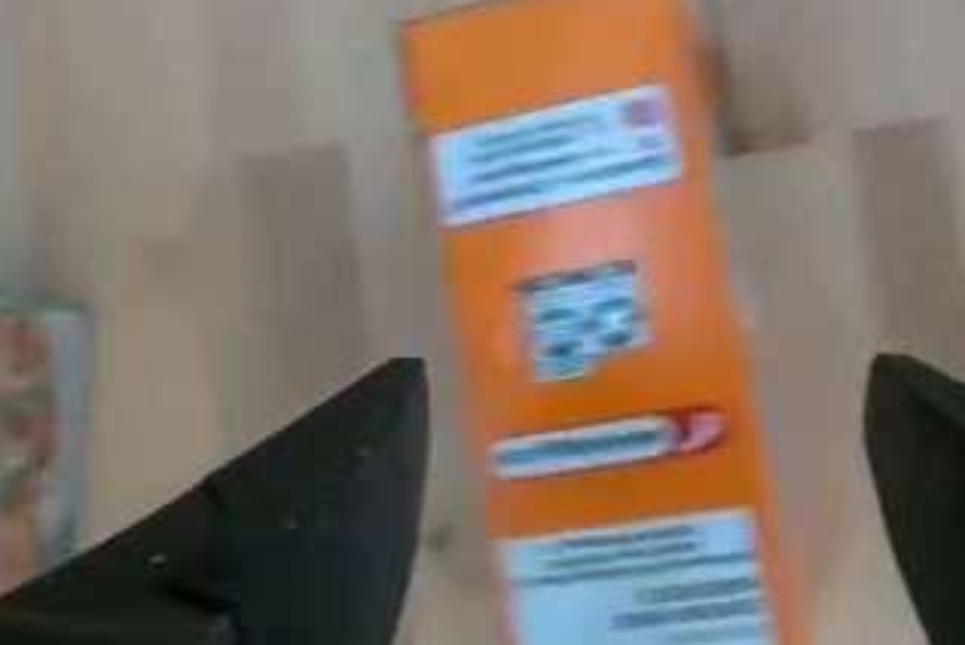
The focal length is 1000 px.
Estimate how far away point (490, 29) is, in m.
0.145
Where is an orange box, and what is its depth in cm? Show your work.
Position in the image: (554, 84)
Opposite edges: (471, 421), (745, 373)
Apparent span = √((745 − 471)² + (421 − 373)²) = 278 px
Physical span ≈ 3.9 cm
Distance from the camera = focal length × physical span / apparent span = 1000 × 3.9 / 278 = 14.0 cm
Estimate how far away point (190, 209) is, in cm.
24.3
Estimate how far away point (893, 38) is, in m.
0.205
